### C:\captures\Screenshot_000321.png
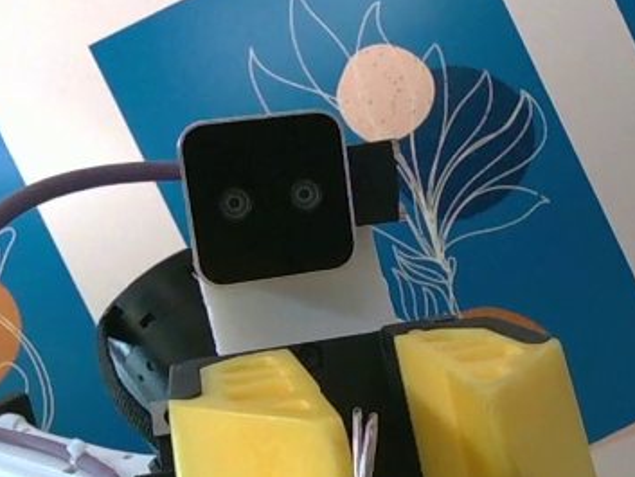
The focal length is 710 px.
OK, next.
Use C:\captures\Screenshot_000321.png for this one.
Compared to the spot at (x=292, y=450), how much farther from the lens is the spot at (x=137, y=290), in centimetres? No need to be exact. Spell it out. Sixteen centimetres
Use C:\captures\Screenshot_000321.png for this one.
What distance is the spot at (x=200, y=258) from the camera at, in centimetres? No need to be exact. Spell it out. Nineteen centimetres
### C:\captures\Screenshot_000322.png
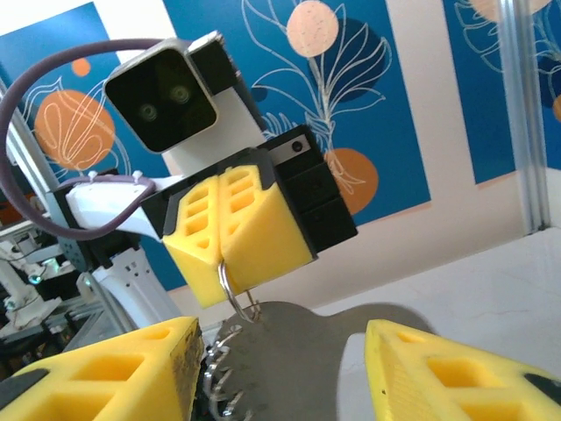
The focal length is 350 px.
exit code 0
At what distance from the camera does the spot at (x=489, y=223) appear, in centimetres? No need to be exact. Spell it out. Eighty-three centimetres
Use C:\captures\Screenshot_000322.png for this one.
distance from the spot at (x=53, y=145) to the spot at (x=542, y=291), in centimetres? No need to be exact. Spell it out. Ninety-eight centimetres
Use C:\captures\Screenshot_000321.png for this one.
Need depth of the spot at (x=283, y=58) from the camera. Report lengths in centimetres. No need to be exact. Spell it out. Seventy-five centimetres
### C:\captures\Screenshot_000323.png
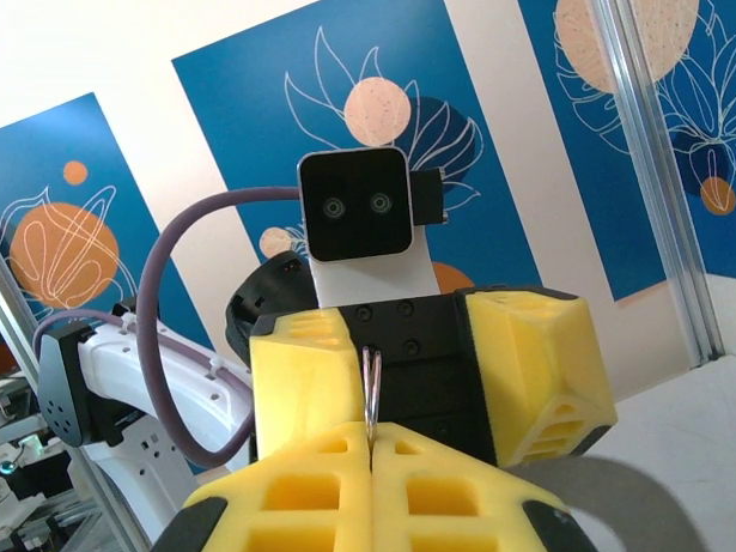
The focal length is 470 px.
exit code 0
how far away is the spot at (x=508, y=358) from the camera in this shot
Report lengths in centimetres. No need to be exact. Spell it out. Thirteen centimetres
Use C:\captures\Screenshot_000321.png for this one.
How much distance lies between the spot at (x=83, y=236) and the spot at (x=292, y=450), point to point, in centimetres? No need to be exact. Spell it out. Seventy centimetres
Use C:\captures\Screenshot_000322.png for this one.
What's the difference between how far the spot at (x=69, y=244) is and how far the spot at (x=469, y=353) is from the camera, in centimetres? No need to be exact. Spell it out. Thirty-eight centimetres
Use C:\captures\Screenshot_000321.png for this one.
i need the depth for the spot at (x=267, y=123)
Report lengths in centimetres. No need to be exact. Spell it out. Nineteen centimetres
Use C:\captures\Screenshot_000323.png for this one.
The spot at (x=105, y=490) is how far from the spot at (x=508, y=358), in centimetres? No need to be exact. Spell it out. Seventy-nine centimetres
